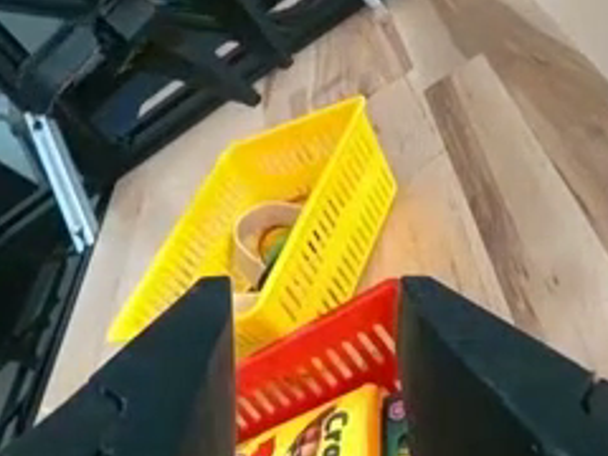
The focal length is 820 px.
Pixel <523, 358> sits 8.2 centimeters from the camera.
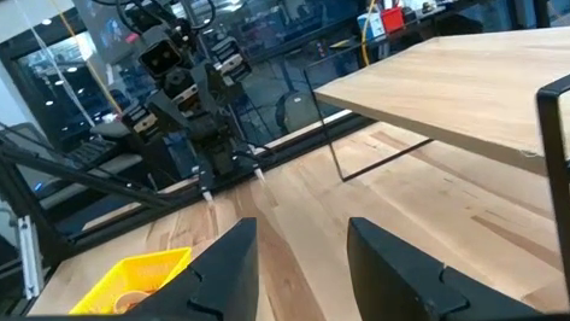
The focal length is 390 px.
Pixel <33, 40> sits 360.2 centimeters from the camera.
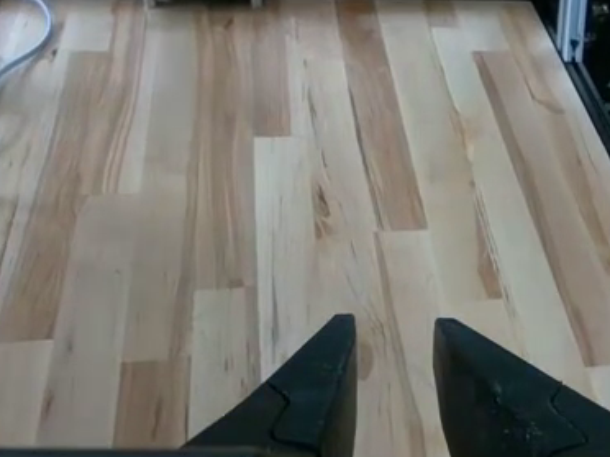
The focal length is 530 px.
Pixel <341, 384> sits 7.5 centimeters from the camera.
